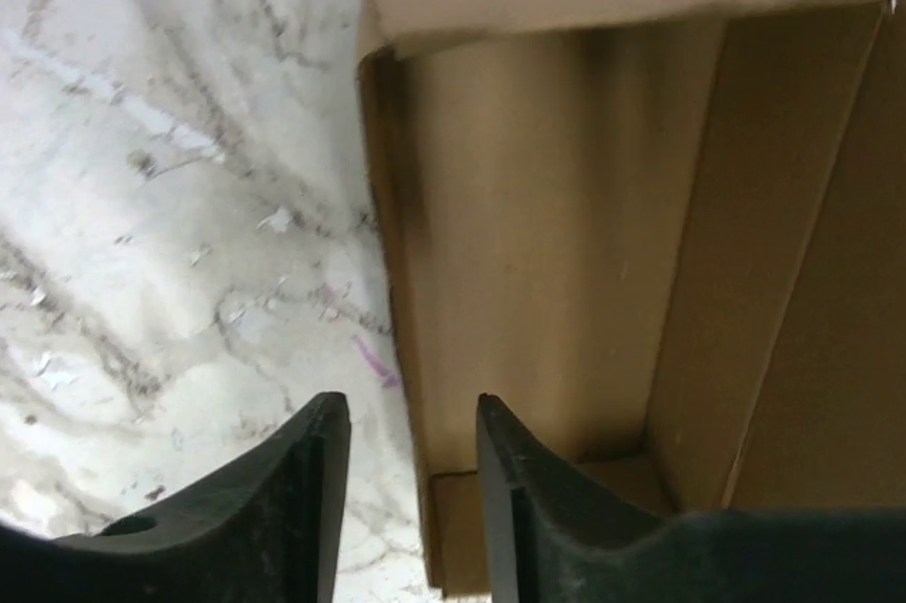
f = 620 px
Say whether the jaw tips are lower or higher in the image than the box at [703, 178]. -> In the image, the jaw tips appear lower than the box at [703, 178].
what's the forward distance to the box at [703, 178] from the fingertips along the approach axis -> Estimated 6.2 centimetres.
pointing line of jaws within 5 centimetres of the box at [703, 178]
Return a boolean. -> False
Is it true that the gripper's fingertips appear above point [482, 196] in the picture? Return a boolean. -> False.
